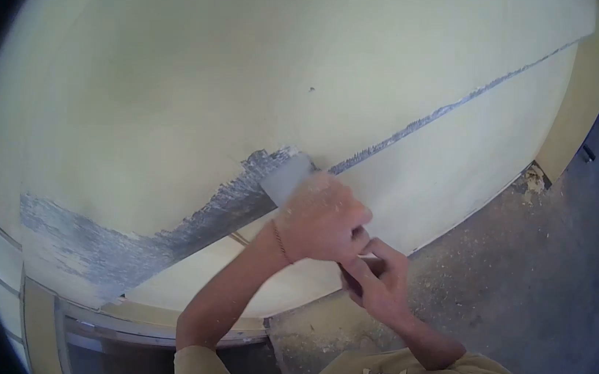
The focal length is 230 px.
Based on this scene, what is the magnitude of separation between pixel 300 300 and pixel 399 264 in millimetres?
1259

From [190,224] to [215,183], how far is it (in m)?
0.09

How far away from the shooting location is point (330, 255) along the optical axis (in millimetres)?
226

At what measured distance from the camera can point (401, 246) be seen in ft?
3.65

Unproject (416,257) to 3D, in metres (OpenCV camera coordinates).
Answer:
(0.724, 0.447, 1.231)

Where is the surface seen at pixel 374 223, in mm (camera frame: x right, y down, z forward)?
(263, 131, 759)

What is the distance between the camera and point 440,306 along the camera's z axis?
3.437 ft

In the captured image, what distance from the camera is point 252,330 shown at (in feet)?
4.50

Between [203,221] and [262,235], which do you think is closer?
[262,235]

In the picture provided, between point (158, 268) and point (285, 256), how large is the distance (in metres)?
0.32

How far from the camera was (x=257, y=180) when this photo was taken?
266 mm

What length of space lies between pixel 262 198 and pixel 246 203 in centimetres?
2.3

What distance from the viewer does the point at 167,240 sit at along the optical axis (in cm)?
30.4

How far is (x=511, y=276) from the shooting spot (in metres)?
0.84

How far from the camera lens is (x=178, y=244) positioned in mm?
322

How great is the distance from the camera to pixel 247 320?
126.3cm

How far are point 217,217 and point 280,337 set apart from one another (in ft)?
5.10

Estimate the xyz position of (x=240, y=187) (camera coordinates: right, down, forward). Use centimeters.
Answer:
(-7.1, 0.0, 26.6)

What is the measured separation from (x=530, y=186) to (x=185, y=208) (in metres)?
1.95
